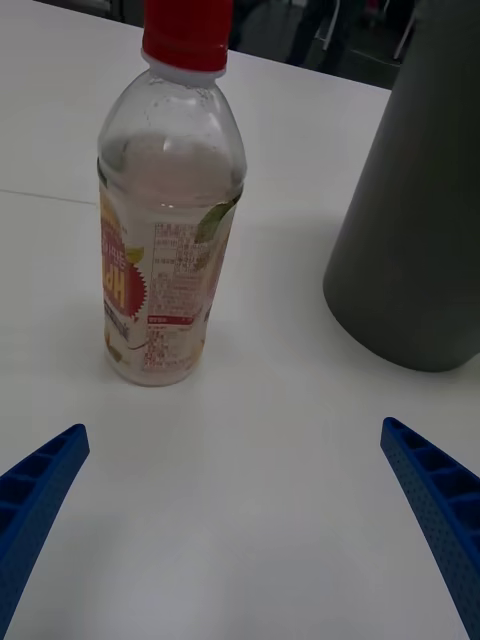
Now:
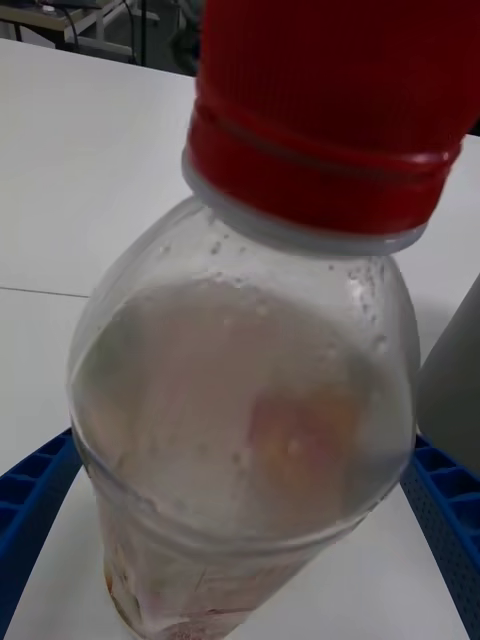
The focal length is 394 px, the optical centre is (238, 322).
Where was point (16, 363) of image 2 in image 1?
[35, 240]
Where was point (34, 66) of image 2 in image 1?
[21, 16]
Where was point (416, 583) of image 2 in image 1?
[304, 368]
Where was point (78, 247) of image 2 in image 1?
[74, 168]
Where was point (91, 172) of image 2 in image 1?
[81, 113]
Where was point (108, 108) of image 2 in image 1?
[93, 60]
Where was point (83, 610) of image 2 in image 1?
[92, 365]
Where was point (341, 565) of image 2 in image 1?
[257, 357]
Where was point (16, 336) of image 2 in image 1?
[33, 224]
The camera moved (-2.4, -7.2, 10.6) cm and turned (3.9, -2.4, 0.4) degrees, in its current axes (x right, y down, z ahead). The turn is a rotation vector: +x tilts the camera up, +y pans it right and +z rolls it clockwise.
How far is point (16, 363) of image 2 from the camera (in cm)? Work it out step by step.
Match in image 1: (35, 240)
Lens distortion: small
Without the rotation = (35, 240) rotated by (-3.9, 2.4, -0.4) degrees = (57, 270)
Disparity in y = 270 - 363 = -93 px
Pixels from centre = 270 - 322 = -52 px
Depth = (focal length * move down - pixels from centre * move ahead) / disparity = (394 * (-7.2) - (-52) * 10.6) / (-93) = (-2836.8 - (-551.2)) / (-93) = -2285.6 / (-93) = 24.6 cm
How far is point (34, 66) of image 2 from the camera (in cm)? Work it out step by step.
Match in image 1: (21, 16)
Lens distortion: small
Without the rotation = (21, 16) rotated by (-3.9, 2.4, -0.4) degrees = (50, 64)
Disparity in x = 50 - 34 = 16 px
Pixels from centre = 50 - 238 = -188 px
Depth = (focal length * move right - pixels from centre * move ahead) / disparity = (394 * (-2.4) - (-188) * 10.6) / 16 = (-945.6 - (-1992.8)) / 16 = 1047.2 / 16 = 65.5 cm
